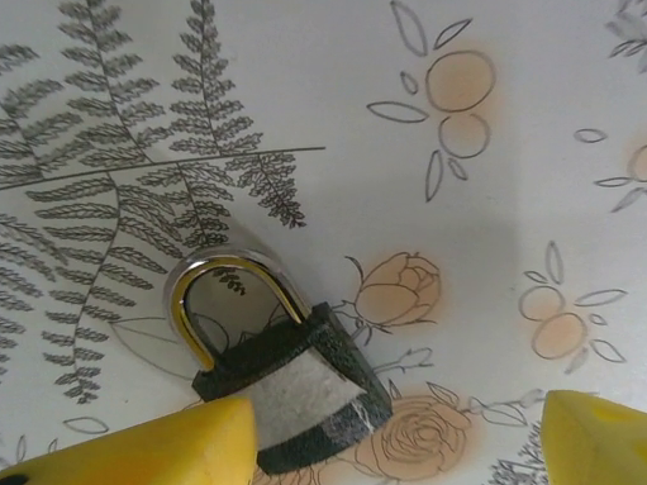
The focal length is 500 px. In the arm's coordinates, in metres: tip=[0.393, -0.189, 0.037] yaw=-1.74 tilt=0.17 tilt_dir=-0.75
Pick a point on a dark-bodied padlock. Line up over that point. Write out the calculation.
Dark-bodied padlock: at (317, 395)
Spot straight below the gripper: (391, 364)
Offset right in the image ~ -0.015 m
Offset up in the image ~ 0.001 m
Image right, in the arm's axes = (cos(yaw), sin(yaw)) = (cos(-1.74), sin(-1.74)) = (-0.168, -0.986)
Image up, in the arm's axes = (-sin(yaw), cos(yaw)) = (0.986, -0.168)
Move = offset right * image right + offset up * image up = -0.015 * (-0.168, -0.986) + 0.001 * (0.986, -0.168) = (0.004, 0.015) m
Goal = tip + move = (0.393, -0.189) + (0.004, 0.015) = (0.397, -0.174) m
Length of the move = sqrt(0.004**2 + 0.015**2) = 0.016 m
Lined up already (within 0.02 m)? 0.016 < 0.02, so yes
